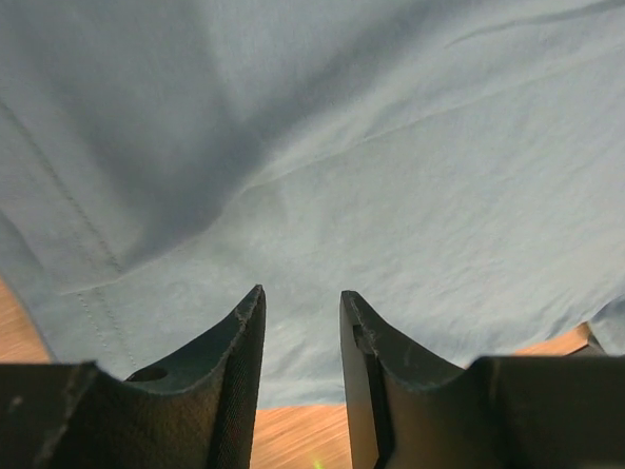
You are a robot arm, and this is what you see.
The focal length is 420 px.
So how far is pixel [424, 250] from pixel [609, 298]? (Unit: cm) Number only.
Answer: 27.9
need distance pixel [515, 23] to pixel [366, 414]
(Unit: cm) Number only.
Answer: 16.6
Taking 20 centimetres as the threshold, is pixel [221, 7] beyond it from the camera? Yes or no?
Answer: No
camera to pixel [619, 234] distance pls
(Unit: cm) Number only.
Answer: 32.7
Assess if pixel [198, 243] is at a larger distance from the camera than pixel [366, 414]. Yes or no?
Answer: Yes
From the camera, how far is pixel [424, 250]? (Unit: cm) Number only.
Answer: 23.5
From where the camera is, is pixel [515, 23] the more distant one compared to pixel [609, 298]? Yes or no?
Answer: No
